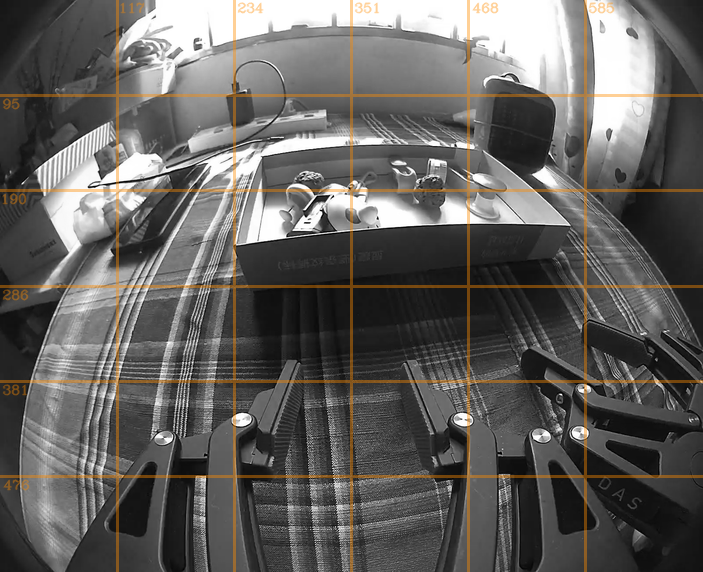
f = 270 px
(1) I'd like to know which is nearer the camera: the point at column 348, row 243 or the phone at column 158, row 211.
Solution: point at column 348, row 243
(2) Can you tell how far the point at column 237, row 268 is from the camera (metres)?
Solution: 0.175
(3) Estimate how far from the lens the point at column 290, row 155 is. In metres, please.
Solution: 0.229
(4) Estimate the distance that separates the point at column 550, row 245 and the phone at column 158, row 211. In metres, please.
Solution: 0.395
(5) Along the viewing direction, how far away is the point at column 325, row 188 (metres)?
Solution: 0.198
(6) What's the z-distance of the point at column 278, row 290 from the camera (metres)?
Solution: 0.162
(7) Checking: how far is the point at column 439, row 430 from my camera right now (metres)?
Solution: 0.072
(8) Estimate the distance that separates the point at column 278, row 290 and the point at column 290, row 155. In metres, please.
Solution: 0.148
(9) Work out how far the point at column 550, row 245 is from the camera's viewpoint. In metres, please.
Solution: 0.168
